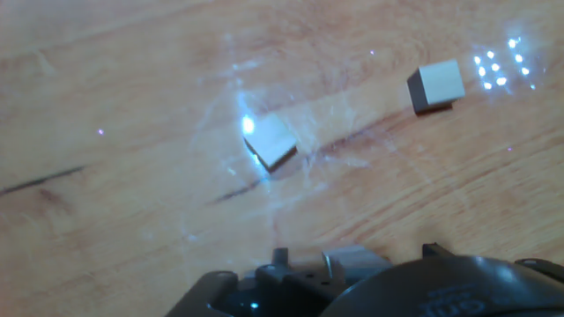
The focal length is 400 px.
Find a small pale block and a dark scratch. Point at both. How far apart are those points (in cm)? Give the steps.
Small pale block: pixel (435, 84), depth ≈ 30.7 cm
Dark scratch: pixel (40, 180), depth ≈ 32.1 cm
Offset in the image plane ≈ 32.1 cm
Depth offset = 32.1 - 30.7 = 1.4 cm
Distance = √(offset in the image plane² + depth offset²) = √(32.1² + 1.4²) = 32.1 cm
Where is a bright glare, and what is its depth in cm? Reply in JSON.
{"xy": [248, 121], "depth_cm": 33.0}
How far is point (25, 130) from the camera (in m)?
0.323
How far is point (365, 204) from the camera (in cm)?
32.8
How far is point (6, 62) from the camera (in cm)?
32.7
